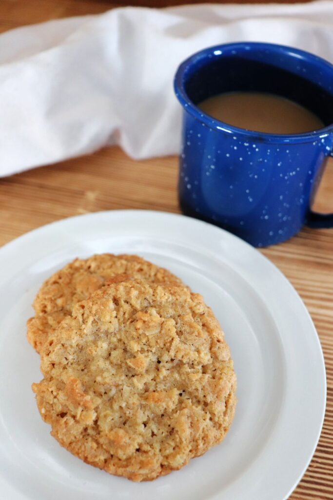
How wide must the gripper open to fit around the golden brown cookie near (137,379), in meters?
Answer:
0.092
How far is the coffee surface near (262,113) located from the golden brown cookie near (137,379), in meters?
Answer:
0.179
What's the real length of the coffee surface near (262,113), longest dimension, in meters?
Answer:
0.072
